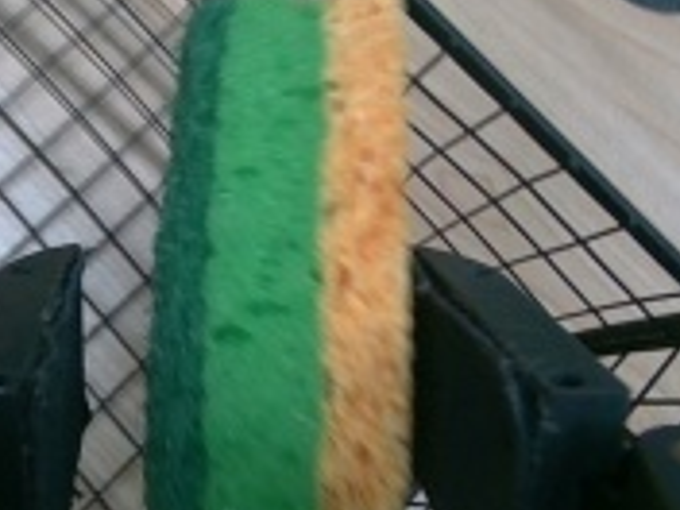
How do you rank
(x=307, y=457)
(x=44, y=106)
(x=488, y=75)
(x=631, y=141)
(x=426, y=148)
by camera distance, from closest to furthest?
(x=307, y=457)
(x=488, y=75)
(x=44, y=106)
(x=426, y=148)
(x=631, y=141)

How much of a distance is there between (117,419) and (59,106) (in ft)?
0.237

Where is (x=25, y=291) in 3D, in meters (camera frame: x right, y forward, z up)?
(-0.034, 0.086, -0.004)

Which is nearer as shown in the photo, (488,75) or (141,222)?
(488,75)

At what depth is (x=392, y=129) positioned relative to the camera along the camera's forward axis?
4.33 inches

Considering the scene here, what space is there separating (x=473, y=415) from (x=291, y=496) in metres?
0.026

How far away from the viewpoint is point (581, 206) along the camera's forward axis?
8.72 inches

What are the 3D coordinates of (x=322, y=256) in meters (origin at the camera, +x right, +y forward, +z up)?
(-0.002, 0.098, 0.000)

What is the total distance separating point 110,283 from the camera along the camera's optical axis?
0.179m

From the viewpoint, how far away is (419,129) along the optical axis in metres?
0.211

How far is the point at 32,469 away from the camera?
0.070m

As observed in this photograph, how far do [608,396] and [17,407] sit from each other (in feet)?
0.160

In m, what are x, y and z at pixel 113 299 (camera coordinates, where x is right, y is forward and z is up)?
(-0.049, 0.178, -0.010)

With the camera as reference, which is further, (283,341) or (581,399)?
(283,341)

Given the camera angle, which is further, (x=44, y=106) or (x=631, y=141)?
(x=631, y=141)

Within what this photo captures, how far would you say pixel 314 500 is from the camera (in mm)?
98

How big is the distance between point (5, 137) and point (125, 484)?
8.1cm

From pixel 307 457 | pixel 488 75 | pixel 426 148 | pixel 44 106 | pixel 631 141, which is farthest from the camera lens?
pixel 631 141

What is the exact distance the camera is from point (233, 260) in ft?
0.328

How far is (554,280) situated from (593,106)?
49 mm

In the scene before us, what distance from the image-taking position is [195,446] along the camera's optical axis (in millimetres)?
96

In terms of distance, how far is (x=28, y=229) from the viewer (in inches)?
6.93
